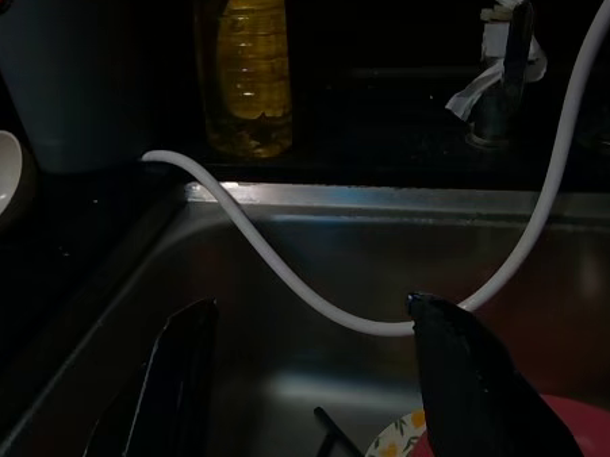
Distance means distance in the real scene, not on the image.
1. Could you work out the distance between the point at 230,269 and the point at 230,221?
4.0 cm
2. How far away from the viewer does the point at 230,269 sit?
44.6 cm
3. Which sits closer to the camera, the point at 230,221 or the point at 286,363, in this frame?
the point at 230,221
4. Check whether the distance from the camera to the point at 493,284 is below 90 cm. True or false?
true
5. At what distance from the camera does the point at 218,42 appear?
45.1 cm
